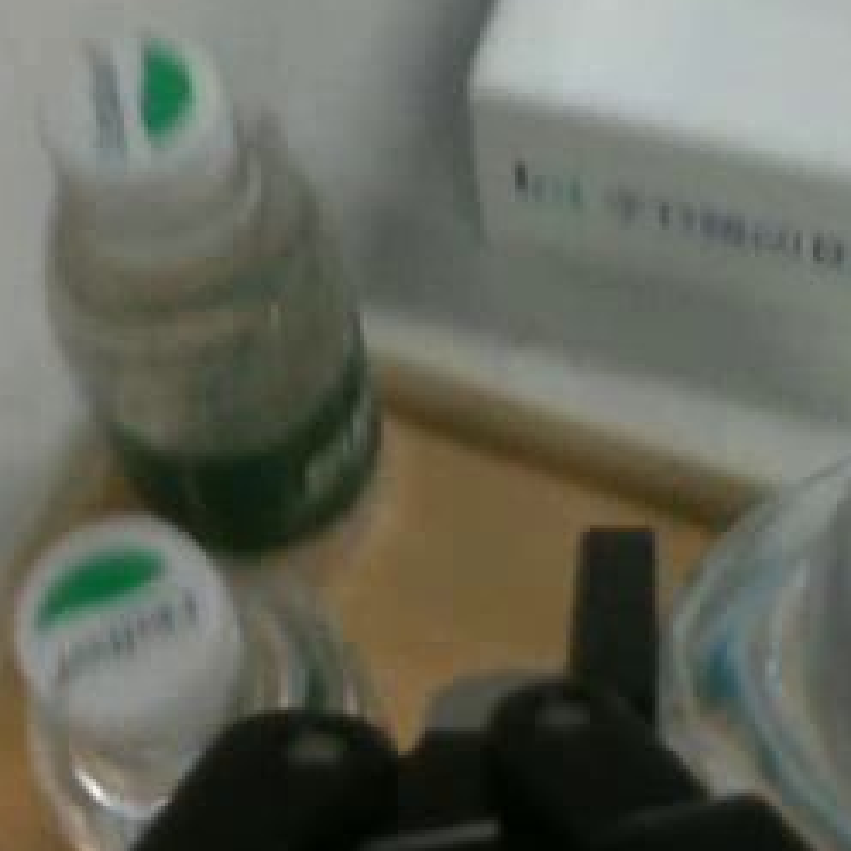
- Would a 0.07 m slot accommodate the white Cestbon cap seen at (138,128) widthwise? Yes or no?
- Yes
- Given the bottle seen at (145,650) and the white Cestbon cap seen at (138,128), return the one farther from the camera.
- The white Cestbon cap
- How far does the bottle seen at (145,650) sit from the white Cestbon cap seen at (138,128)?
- 0.095 m
